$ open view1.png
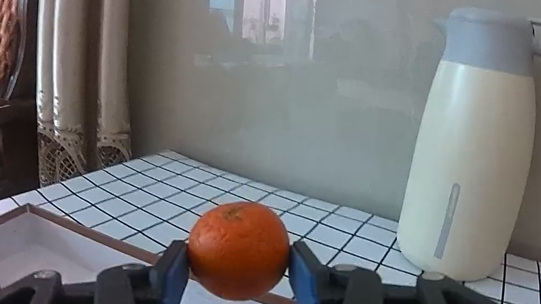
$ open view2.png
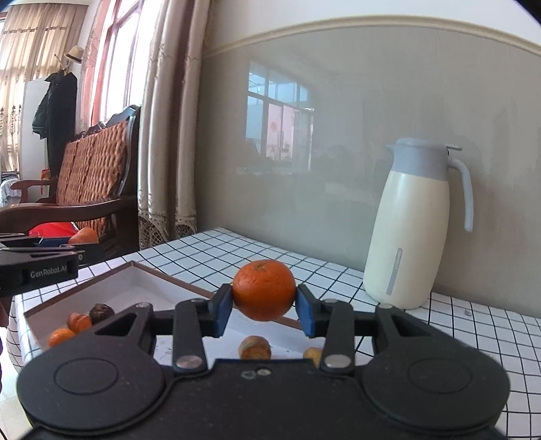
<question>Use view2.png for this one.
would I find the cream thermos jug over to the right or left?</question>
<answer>Right.</answer>
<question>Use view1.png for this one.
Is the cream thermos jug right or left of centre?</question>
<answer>Right.</answer>
